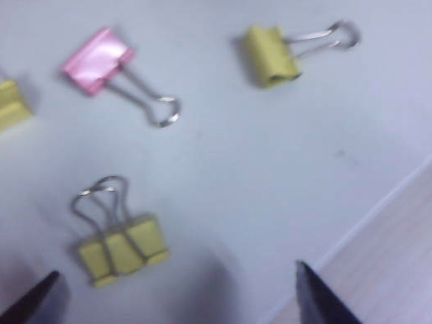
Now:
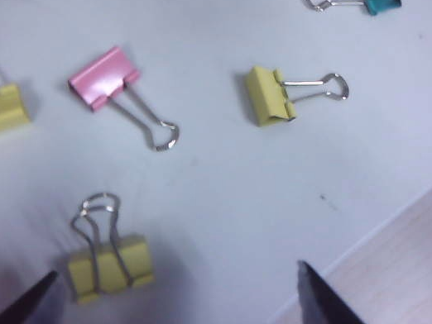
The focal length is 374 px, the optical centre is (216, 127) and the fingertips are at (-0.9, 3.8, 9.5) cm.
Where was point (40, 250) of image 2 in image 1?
[54, 238]
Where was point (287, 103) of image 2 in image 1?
[292, 60]
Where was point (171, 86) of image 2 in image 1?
[167, 60]
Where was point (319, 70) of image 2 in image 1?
[326, 19]
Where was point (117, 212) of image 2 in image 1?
[124, 193]
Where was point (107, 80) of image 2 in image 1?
[100, 63]
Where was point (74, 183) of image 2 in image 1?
[79, 170]
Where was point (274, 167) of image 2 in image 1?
[282, 129]
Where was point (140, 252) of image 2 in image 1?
[150, 231]
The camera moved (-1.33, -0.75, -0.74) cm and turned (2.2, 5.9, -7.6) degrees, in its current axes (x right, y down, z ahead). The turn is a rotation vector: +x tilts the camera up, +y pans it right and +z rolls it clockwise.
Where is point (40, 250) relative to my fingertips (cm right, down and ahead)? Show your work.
Match in image 1: (54, 238)
Lens distortion: small
Without the rotation = (54, 238) rotated by (-2.2, -5.9, 7.6) degrees = (-12, 234)
Shift in x = -12 - 40 = -52 px
Pixels from centre = -12 - 216 = -228 px
Depth = (focal length × move right - pixels from centre × move ahead) / shift = (374 × (-1.33) - (-228) × (-0.74)) / (-52) = (-497.42 - 168.72) / (-52) = -666.14 / (-52) = 12.8 cm
Right of the camera = (x - centre x) × depth / focal length = (40 - 216) × 12.8 / 374 = -6.0 cm
Down from the camera = (y - centre y) × depth / focal length = (250 - 127) × 12.8 / 374 = 4.2 cm
Offset = (right, down, depth) - fingertips = (-6.0, 4.2, 12.8) - (-0.9, 3.8, 9.5) = (-5.1, 0.4, 3.3) cm
Between the fingers? no
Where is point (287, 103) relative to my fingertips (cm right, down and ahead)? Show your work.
Match in image 1: (292, 60)
Lens distortion: small
Without the rotation = (292, 60) rotated by (-2.2, -5.9, 7.6) degrees = (259, 84)
Shift in x = 259 - 287 = -28 px
Pixels from centre = 259 - 216 = 43 px
Depth = (focal length × move right - pixels from centre × move ahead) / shift = (374 × (-1.33) - 43 × (-0.74)) / (-28) = (-497.42 - (-31.82)) / (-28) = -465.6 / (-28) = 16.6 cm
Right of the camera = (x - centre x) × depth / focal length = (287 - 216) × 16.6 / 374 = 3.2 cm
Down from the camera = (y - centre y) × depth / focal length = (103 - 127) × 16.6 / 374 = -1.1 cm
Offset = (right, down, depth) - fingertips = (3.2, -1.1, 16.6) - (-0.9, 3.8, 9.5) = (4.1, -4.9, 7.1) cm
Between the fingers? no
